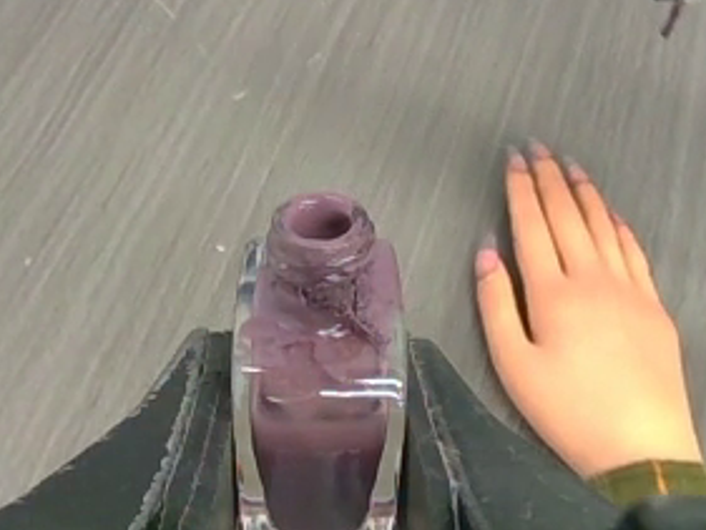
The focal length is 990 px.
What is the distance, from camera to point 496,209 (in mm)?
503

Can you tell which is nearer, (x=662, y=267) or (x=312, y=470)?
(x=312, y=470)

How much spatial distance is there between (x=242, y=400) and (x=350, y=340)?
0.55 inches

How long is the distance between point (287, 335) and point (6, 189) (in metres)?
0.405

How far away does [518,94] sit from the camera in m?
0.542

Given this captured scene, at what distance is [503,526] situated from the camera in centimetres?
7.9

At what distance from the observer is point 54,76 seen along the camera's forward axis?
518mm

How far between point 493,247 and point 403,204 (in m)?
0.050

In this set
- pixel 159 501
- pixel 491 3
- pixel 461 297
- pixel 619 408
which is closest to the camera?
pixel 159 501

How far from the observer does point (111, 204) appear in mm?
481

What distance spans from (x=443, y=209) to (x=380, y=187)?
0.111 ft

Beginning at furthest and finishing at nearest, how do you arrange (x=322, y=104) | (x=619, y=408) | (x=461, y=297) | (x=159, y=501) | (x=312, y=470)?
1. (x=322, y=104)
2. (x=461, y=297)
3. (x=619, y=408)
4. (x=312, y=470)
5. (x=159, y=501)

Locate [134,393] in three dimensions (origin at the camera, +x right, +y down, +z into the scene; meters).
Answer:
(-0.096, 0.056, 0.434)

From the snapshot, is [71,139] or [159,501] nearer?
[159,501]

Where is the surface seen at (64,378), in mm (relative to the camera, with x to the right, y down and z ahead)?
(-127, 50, 434)

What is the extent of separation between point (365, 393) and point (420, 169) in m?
0.407

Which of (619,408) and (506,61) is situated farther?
(506,61)

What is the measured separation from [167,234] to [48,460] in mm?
121

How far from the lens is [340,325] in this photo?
0.113 metres

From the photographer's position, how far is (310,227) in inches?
4.49

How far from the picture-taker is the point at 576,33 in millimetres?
570

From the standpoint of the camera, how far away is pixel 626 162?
1.726 ft

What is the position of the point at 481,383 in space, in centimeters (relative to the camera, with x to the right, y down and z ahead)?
(5.8, 5.3, 45.1)
